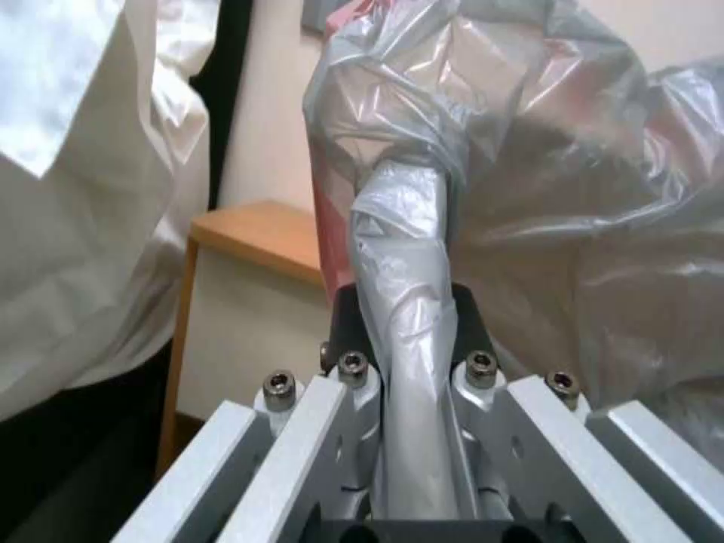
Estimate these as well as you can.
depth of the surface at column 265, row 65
Roughly 64.6 cm
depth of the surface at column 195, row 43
Roughly 49.5 cm
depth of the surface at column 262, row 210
Roughly 54.7 cm
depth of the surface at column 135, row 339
Roughly 40.7 cm
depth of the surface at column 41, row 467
Roughly 34.4 cm
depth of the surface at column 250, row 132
Roughly 66.3 cm
